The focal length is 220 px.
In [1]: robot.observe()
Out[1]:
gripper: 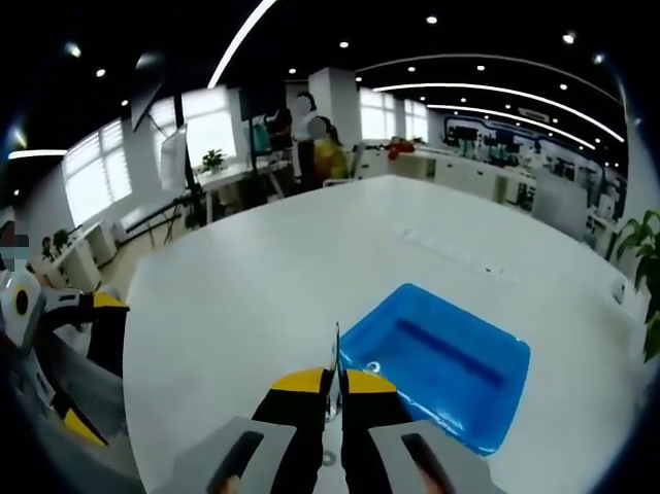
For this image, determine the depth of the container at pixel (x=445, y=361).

The camera is 19.9 cm from the container at pixel (x=445, y=361).

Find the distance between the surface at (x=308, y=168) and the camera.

194.1 cm or so.

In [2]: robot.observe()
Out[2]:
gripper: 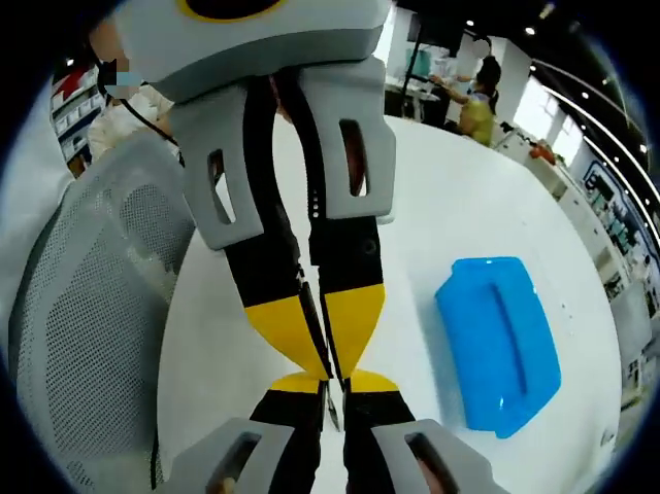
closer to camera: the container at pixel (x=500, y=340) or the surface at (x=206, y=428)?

The closer one is the surface at (x=206, y=428).

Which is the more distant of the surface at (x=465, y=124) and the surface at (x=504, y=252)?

The surface at (x=465, y=124) is the more distant one.

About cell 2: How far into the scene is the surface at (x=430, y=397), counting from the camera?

Around 15.1 cm.

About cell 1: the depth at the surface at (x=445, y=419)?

Somewhere near 14.4 cm.

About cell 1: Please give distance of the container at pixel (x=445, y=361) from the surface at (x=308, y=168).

It's about 204.6 cm.

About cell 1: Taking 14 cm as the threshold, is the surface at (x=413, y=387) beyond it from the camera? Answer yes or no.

Yes

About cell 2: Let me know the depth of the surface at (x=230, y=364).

Maybe 15.2 cm.

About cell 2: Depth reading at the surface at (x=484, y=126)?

About 123.2 cm from the camera.

